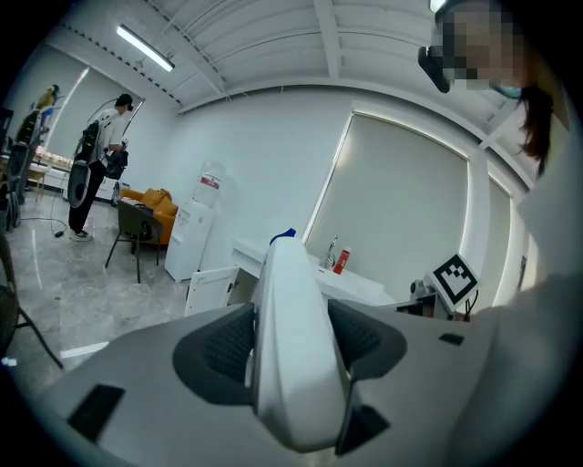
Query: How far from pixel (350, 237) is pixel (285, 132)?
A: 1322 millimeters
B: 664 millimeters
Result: A
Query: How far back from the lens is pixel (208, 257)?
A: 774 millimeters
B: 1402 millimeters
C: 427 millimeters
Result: B
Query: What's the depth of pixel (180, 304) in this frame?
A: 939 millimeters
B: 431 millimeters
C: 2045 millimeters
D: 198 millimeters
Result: A
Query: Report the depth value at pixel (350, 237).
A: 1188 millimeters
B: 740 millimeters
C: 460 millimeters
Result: A
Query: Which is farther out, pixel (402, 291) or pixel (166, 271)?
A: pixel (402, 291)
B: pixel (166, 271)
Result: B
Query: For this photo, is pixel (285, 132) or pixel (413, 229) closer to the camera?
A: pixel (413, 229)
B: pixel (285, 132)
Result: A
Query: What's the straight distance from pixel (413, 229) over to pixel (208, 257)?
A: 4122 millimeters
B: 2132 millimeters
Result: B
